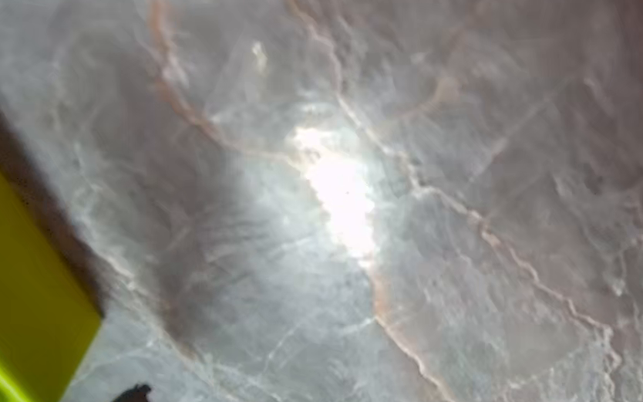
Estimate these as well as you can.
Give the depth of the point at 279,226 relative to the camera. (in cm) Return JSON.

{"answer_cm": 9.2}

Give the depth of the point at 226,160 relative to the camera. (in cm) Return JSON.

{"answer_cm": 8.5}

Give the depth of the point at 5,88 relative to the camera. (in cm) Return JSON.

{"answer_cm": 8.3}

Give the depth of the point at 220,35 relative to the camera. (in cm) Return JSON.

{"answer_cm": 7.2}

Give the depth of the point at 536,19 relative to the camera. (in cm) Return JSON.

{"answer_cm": 6.3}

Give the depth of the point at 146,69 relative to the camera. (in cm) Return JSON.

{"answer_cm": 7.7}

